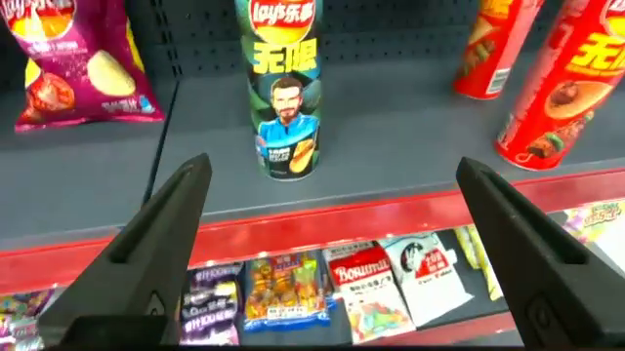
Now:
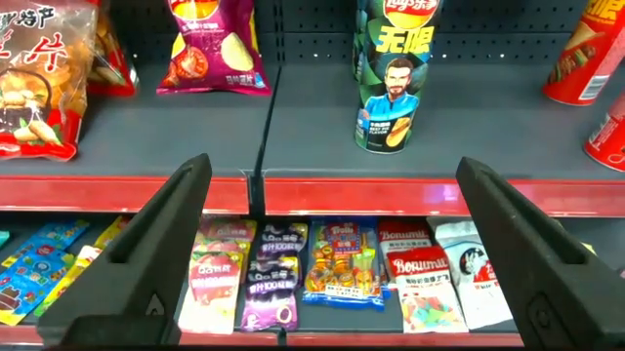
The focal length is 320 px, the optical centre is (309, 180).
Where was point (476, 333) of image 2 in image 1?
[423, 330]
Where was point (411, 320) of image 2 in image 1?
[359, 329]
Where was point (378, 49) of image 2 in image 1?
[256, 69]
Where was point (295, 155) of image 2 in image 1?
hidden
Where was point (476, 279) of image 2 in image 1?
[417, 275]
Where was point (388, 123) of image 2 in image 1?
[287, 148]
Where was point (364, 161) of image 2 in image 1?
[270, 193]
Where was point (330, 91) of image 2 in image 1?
[234, 107]
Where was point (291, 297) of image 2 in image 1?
[232, 329]
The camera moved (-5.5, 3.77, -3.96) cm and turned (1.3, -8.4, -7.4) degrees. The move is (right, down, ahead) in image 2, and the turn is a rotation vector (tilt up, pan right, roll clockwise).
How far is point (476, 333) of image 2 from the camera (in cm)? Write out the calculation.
Match in image 1: (423, 330)
Lens distortion: small
Without the rotation = (423, 330) rotated by (-1.3, 8.4, 7.4) degrees = (458, 366)
Parallax in y = 366 - 333 = 33 px
Pixels from centre = 366 - 180 = 186 px
Depth = (focal length · move down - pixels from centre · move ahead) / parallax = (320 · 3.77 - 186 · (-3.96)) / 33 = (1206.4 - (-736.56)) / 33 = 1942.96 / 33 = 58.9 cm
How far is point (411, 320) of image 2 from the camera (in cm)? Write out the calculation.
Match in image 1: (359, 329)
Lens distortion: small
Without the rotation = (359, 329) rotated by (-1.3, 8.4, 7.4) degrees = (388, 351)
Parallax in y = 351 - 320 = 31 px
Pixels from centre = 351 - 180 = 171 px
Depth = (focal length · move down - pixels from centre · move ahead) / parallax = (320 · 3.77 - 171 · (-3.96)) / 31 = (1206.4 - (-677.16)) / 31 = 1883.56 / 31 = 60.8 cm
